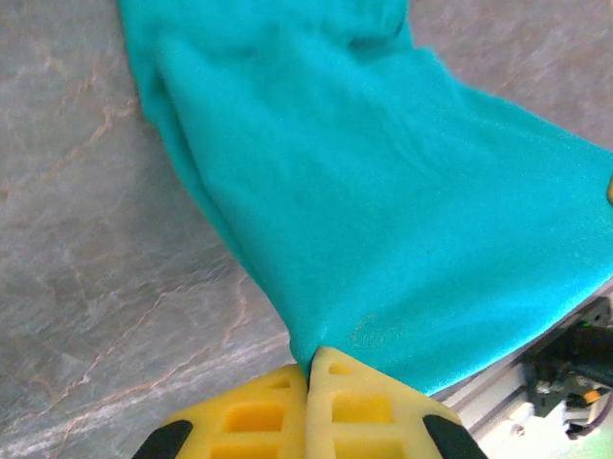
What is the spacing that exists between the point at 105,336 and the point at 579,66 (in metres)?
0.562

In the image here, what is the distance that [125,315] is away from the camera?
17.9cm

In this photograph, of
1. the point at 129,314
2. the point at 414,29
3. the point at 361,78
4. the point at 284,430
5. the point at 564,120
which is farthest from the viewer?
the point at 564,120

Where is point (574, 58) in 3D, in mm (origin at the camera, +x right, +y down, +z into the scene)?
(316, -201, 451)

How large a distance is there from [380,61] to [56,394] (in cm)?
25.9

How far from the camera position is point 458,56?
0.325 meters

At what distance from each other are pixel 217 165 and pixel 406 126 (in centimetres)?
11.6

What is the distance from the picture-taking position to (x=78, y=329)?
0.168 m

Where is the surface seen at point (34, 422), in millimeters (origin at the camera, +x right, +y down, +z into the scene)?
(-115, 81, 158)

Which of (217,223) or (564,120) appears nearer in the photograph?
(217,223)

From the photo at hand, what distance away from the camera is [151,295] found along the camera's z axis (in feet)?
0.608

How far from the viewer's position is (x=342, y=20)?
0.791 feet

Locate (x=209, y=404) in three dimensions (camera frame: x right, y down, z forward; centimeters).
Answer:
(-1.8, 3.2, 6.9)

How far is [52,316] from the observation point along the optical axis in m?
0.162

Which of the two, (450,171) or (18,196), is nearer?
(18,196)

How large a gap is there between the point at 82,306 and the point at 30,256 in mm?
30

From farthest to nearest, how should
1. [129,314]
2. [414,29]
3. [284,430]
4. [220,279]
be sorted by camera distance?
[414,29] > [220,279] > [129,314] > [284,430]

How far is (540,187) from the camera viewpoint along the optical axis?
20.1 cm

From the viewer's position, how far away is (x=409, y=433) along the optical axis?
0.059 m

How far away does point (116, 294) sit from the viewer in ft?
0.580

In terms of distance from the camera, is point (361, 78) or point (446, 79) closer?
point (361, 78)

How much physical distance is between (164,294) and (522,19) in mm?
425

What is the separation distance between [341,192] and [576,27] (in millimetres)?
451
